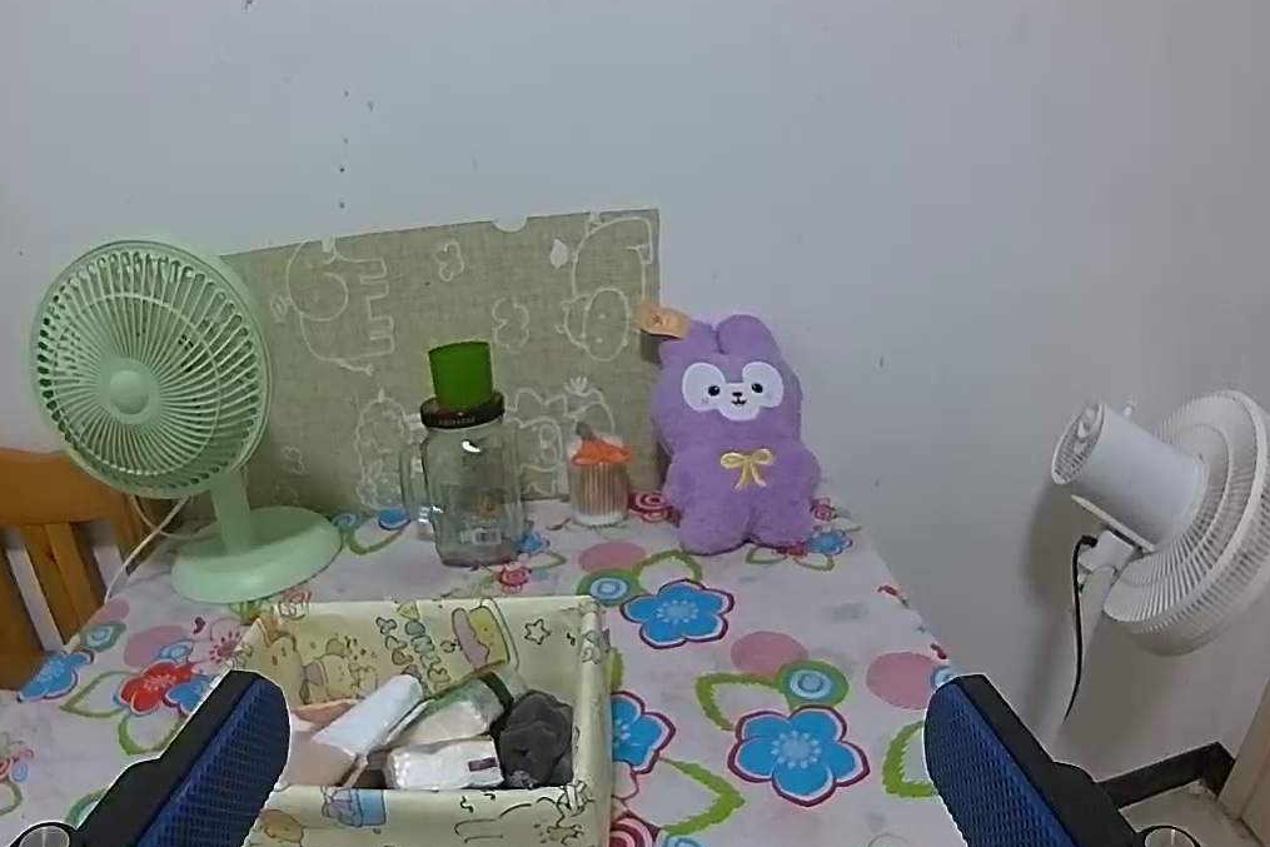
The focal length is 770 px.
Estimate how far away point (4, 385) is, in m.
0.710
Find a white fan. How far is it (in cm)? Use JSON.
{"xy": [1198, 498], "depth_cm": 59.8}
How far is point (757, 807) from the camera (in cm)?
37.5
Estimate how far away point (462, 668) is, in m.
0.419
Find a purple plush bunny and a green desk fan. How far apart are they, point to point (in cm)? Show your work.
Purple plush bunny: pixel (725, 397), depth ≈ 66.0 cm
Green desk fan: pixel (148, 345), depth ≈ 49.2 cm
Offset in the image plane ≈ 44.1 cm
Depth offset = 66.0 - 49.2 = 16.8 cm
Total distance = sqrt(offset in the image plane^2 + depth offset^2) = sqrt(44.1^2 + 16.8^2) = 47.2 cm
